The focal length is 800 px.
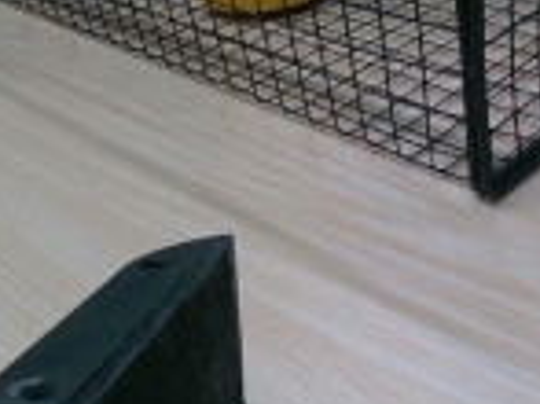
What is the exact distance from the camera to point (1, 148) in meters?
0.293

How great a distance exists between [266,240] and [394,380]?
6.4 centimetres

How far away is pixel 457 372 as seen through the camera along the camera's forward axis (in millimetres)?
168

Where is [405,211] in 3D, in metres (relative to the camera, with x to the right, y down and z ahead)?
(0.038, 0.003, 0.220)

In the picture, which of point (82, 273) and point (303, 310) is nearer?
point (303, 310)

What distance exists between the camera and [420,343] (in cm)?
17.7

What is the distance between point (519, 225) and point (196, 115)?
12.8 centimetres

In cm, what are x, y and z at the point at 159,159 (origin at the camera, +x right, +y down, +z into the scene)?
(-3.3, -1.3, 26.8)

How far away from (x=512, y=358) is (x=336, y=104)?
131mm

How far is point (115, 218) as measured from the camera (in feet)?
0.804

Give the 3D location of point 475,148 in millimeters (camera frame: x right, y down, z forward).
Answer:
(54, -14, 207)

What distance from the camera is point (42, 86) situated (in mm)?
331

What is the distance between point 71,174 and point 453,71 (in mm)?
124

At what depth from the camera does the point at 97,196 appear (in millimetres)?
257

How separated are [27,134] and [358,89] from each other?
0.114 metres

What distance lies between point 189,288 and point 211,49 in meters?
0.264

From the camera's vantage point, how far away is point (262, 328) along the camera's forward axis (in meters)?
0.193

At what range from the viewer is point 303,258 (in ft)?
0.693

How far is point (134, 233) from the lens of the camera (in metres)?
0.237
